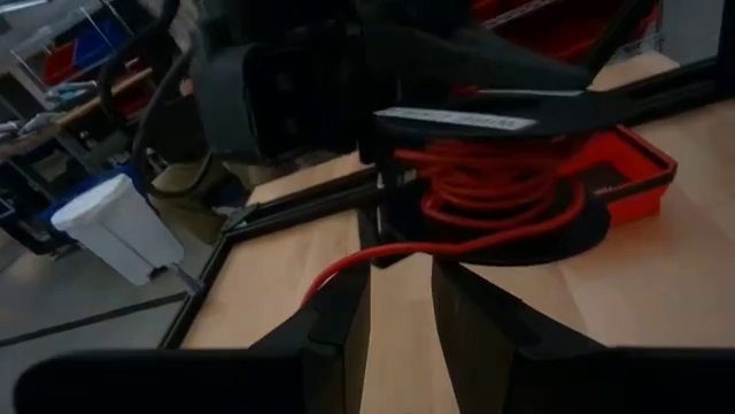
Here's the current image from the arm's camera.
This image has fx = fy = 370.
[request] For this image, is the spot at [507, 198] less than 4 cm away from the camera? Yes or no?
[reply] no
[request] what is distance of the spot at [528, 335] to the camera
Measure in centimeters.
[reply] 6 cm
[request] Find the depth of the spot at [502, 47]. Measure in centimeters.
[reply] 13 cm
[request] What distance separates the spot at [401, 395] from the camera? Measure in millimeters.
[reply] 316 mm
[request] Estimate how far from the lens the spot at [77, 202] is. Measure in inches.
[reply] 84 in
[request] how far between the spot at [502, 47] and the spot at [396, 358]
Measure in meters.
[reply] 0.29 m
